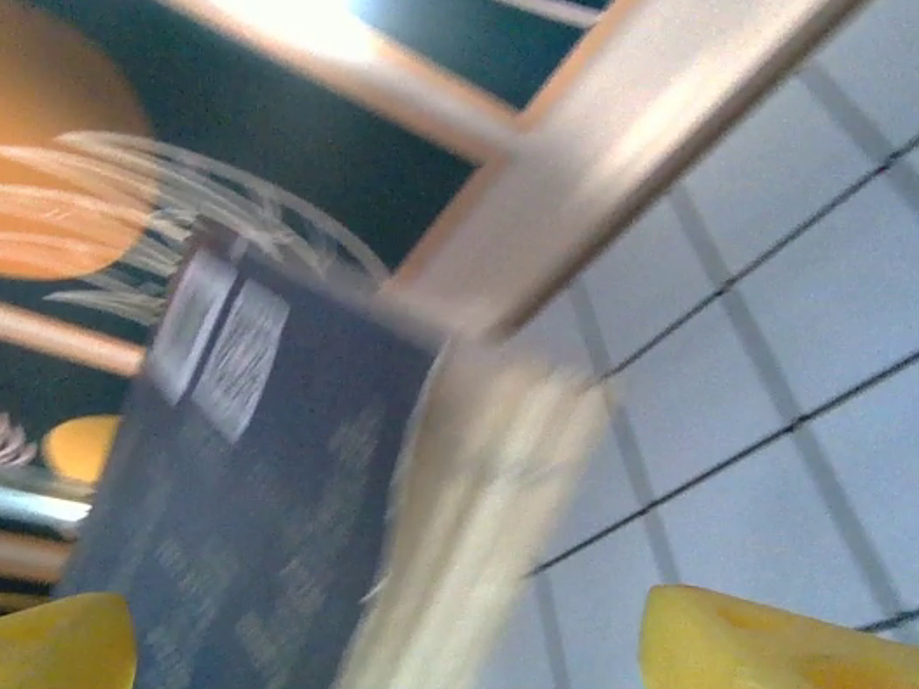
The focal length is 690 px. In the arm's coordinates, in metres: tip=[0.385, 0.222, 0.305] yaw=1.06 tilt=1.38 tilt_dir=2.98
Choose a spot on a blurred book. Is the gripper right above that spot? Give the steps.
Blurred book: at (248, 556)
Where the gripper would land: (385, 626)
Offset right in the image ~ -0.024 m
Offset up in the image ~ 0.019 m
Image right, in the arm's axes = (cos(yaw), sin(yaw)) = (cos(1.06), sin(1.06)) = (0.489, 0.872)
Image up, in the arm's axes = (-sin(yaw), cos(yaw)) = (-0.872, 0.489)
Move = offset right * image right + offset up * image up = -0.024 * (0.489, 0.872) + 0.019 * (-0.872, 0.489) = (-0.028, -0.012) m
New position = tip + move = (0.385, 0.222) + (-0.028, -0.012) = (0.357, 0.210) m
Distance to move = sqrt((-0.028)**2 + (-0.012)**2) = 0.030 m
Lined up (within 0.02 m)? 0.030 >= 0.02, so no
